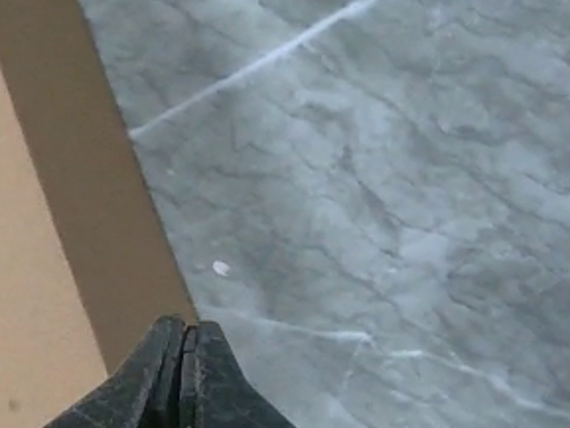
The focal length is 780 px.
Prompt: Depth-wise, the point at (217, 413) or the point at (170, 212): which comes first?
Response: point at (217, 413)

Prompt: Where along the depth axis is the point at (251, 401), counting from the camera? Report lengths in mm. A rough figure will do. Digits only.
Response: 99

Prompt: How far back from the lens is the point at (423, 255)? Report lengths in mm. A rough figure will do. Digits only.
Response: 212

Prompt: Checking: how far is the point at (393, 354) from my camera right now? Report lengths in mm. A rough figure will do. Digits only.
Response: 213

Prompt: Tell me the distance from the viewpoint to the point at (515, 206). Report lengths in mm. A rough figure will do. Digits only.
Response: 207

